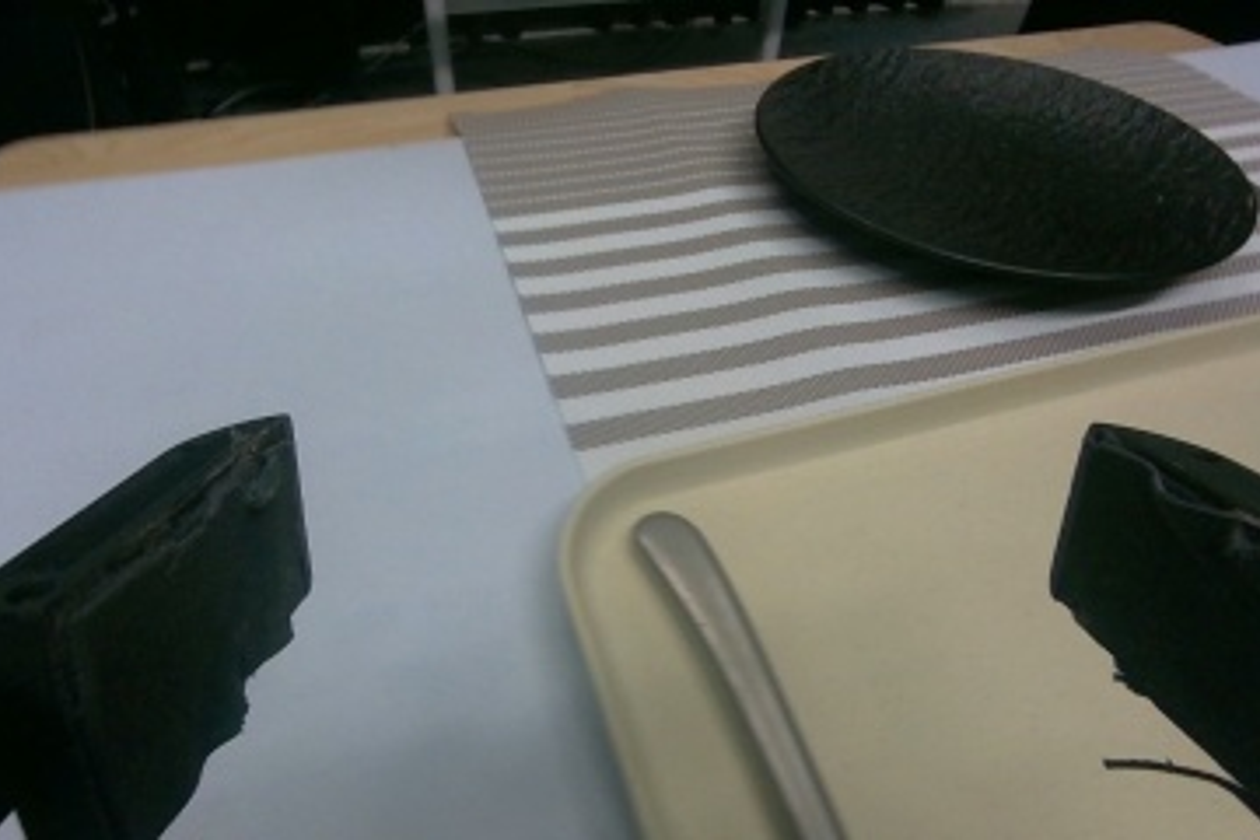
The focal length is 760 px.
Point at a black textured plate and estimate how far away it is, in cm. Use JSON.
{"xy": [988, 159], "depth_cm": 35.7}
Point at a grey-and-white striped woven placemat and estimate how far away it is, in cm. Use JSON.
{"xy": [719, 323], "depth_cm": 27.8}
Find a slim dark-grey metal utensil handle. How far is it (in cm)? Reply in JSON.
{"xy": [673, 544], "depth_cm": 20.3}
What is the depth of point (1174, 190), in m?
0.329
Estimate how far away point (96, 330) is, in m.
0.266
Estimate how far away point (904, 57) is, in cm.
40.2
